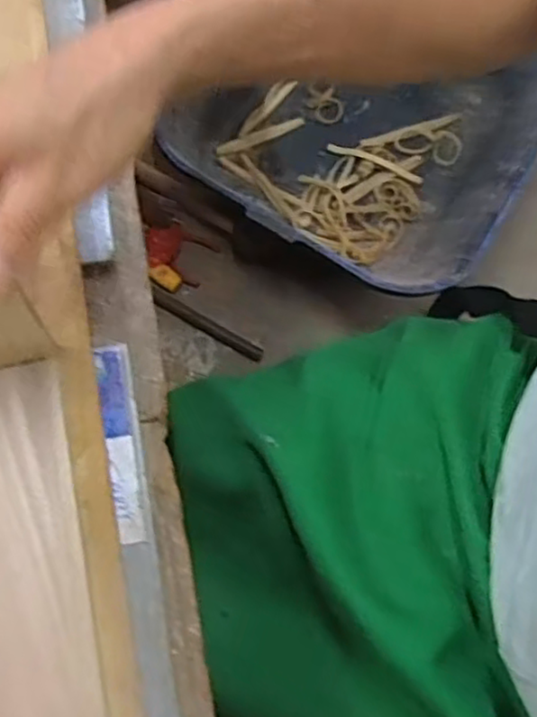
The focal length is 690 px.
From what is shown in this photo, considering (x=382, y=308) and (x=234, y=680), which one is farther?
(x=382, y=308)

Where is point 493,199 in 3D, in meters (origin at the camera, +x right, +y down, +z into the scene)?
(0.321, -0.231, 1.020)

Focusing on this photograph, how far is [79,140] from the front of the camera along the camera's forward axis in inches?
9.52

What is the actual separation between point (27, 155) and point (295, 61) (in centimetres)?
12.1

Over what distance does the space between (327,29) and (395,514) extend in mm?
258

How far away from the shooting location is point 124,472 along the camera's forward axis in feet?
1.155

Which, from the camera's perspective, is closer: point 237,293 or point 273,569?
point 273,569

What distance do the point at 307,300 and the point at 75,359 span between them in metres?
0.789

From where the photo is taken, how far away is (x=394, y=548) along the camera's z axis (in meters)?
0.395

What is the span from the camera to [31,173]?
239mm

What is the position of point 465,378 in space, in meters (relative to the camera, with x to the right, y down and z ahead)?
(0.112, 0.010, 0.414)

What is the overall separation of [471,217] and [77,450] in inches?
33.09

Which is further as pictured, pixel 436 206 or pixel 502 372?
pixel 436 206

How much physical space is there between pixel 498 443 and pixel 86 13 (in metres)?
0.364

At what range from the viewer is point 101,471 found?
1.142 feet

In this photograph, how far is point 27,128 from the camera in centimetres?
23.7

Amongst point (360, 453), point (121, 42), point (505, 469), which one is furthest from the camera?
point (360, 453)

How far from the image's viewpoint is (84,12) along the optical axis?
423mm

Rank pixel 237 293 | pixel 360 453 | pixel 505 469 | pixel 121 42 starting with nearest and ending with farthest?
pixel 121 42 < pixel 505 469 < pixel 360 453 < pixel 237 293

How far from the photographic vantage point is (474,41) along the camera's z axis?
31.7 centimetres

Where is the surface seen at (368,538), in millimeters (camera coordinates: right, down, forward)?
(54, 99, 401)

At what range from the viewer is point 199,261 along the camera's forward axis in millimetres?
1092

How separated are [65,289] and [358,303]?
806mm
